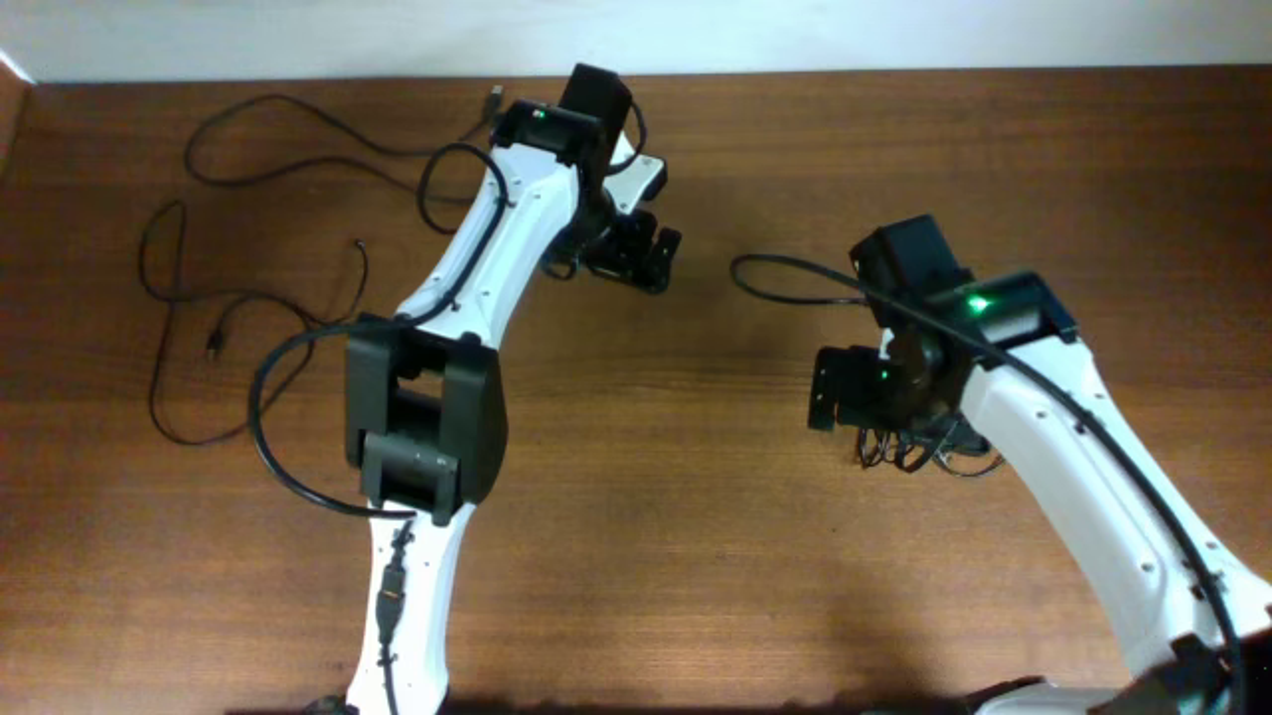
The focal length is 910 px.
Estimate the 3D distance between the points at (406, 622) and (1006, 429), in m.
0.418
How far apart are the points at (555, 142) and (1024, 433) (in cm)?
37.4
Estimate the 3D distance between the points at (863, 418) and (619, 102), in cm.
33.4
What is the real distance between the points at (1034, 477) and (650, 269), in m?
0.423
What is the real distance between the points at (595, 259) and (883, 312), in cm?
29.9
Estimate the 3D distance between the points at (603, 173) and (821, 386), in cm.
24.3
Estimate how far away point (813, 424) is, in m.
0.726
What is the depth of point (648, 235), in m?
0.831
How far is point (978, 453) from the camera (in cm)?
71.1
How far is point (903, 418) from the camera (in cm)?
67.3
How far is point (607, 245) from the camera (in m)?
0.820
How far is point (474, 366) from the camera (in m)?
0.543
